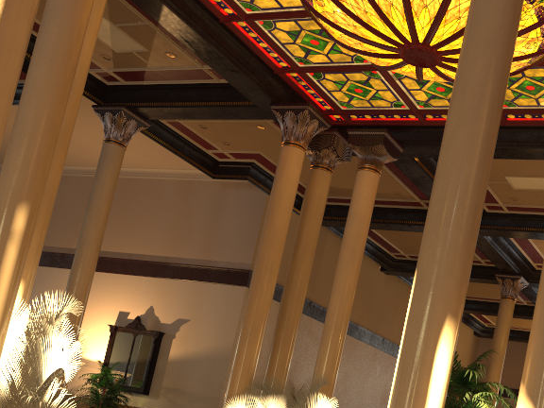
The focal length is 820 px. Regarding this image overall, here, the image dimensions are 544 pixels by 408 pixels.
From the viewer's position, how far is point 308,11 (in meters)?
10.1

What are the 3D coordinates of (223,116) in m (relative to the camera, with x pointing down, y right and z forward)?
(-1.29, -0.73, 13.46)

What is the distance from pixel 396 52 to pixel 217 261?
27.5ft

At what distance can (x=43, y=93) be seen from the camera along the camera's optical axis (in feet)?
24.9

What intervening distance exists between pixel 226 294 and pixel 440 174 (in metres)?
11.6

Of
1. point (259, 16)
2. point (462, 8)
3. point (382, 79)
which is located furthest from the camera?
point (382, 79)

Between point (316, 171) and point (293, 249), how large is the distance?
1245 mm

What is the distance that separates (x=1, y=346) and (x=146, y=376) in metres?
9.79

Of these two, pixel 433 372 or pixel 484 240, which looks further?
pixel 484 240

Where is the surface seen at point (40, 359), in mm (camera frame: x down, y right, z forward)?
(1385, -2015, 7585)

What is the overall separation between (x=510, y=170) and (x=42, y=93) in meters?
8.12

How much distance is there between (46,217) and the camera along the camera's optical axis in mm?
8609

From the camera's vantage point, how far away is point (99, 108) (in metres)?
14.3

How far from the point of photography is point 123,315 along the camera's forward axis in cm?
1774

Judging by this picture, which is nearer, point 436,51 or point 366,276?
point 436,51

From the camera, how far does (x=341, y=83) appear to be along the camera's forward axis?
39.2 feet

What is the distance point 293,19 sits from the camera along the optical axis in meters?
10.6

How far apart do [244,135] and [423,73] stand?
219 inches

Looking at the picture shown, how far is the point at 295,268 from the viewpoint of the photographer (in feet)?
40.9

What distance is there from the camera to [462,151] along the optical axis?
5220 mm

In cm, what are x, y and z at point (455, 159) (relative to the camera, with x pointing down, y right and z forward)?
(-29, 114, 522)

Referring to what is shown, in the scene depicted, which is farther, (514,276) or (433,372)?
(514,276)

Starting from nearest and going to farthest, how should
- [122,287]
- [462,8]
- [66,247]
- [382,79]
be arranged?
[462,8] → [382,79] → [122,287] → [66,247]
